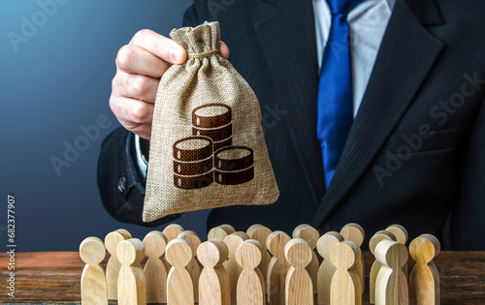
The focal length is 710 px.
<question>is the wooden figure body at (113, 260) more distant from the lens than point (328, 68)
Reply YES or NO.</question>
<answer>NO</answer>
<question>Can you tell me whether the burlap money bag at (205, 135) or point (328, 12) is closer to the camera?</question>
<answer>burlap money bag at (205, 135)</answer>
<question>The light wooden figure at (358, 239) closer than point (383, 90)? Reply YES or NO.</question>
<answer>YES</answer>
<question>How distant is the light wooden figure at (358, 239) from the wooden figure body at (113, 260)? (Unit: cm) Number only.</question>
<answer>21.0</answer>
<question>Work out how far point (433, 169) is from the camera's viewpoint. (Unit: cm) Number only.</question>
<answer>89.2</answer>
